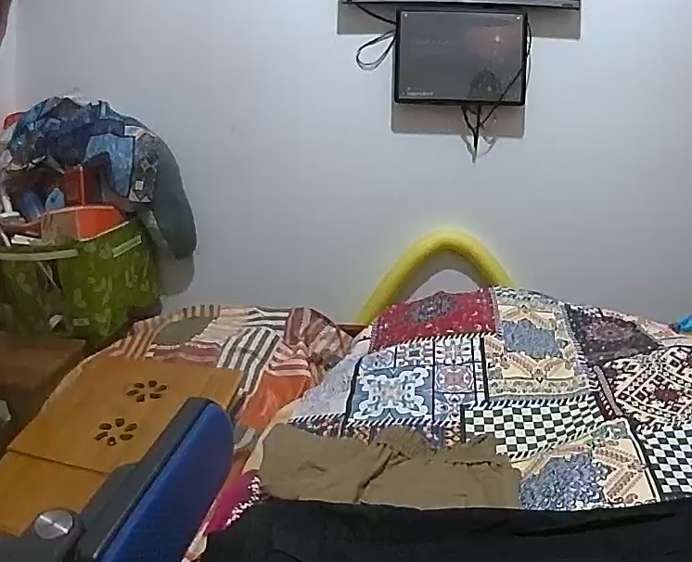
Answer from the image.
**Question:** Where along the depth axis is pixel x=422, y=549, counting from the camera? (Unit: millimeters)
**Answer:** ~496 millimeters

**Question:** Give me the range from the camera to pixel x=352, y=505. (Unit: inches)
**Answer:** ~23.4 inches

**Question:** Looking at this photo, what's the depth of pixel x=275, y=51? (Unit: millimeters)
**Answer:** ~1727 millimeters

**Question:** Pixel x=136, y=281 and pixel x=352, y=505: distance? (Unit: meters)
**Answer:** ~1.435 meters

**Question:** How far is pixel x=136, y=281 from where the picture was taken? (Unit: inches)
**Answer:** ~71.8 inches

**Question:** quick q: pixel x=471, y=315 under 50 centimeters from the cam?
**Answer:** no

